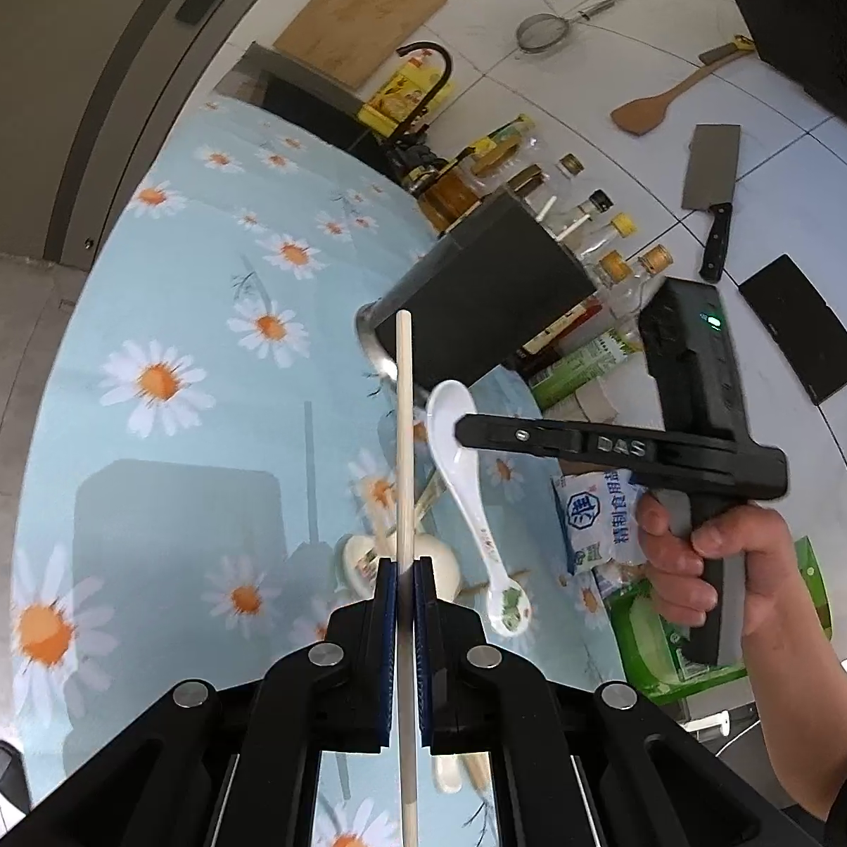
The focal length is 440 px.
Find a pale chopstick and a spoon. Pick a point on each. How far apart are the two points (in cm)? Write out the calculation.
Pale chopstick: at (404, 438), depth ≈ 13.2 cm
Spoon: at (459, 463), depth ≈ 24.1 cm
Offset in the image plane ≈ 3.0 cm
Depth offset = 24.1 - 13.2 = 10.9 cm
Straight-line distance = √(offset in the image plane² + depth offset²) = √(3.0² + 10.9²) = 11.3 cm
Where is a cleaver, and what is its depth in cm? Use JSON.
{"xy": [712, 165], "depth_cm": 38.9}
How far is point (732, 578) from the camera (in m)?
0.189
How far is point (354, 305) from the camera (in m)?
0.356
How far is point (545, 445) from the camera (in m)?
0.211
